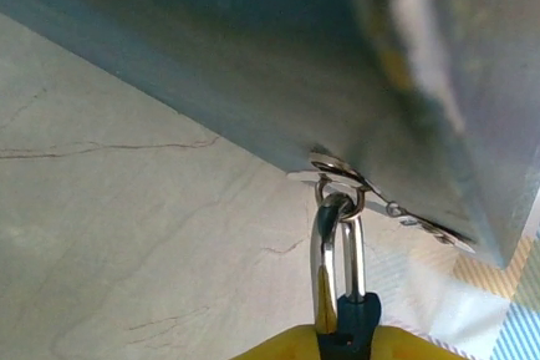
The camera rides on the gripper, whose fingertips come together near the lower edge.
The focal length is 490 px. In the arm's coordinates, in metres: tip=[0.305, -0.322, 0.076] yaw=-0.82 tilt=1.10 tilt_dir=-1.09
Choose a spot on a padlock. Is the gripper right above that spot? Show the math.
Padlock: at (349, 308)
Spot straight below the gripper: (133, 252)
Error right in the picture ≈ 0.003 m
Error up in the picture ≈ 0.011 m (measured parallel to the ground, though from here the point appears below the landing spot)
Picture right, in the arm's axes = (cos(yaw), sin(yaw)) = (cos(-0.82), sin(-0.82)) = (0.682, -0.731)
Picture up, in the arm's axes = (-sin(yaw), cos(yaw)) = (0.731, 0.682)
Move = error right × picture right + error up × picture up = 0.003 × (0.682, -0.731) + 0.011 × (0.731, 0.682) = (0.010, 0.005) m
Goal = tip + move = (0.305, -0.322) + (0.010, 0.005) = (0.315, -0.317) m
Distance to move = √(0.010² + 0.005²) = 0.011 m
Lined up (within 0.02 m)? 0.011 < 0.02, so yes
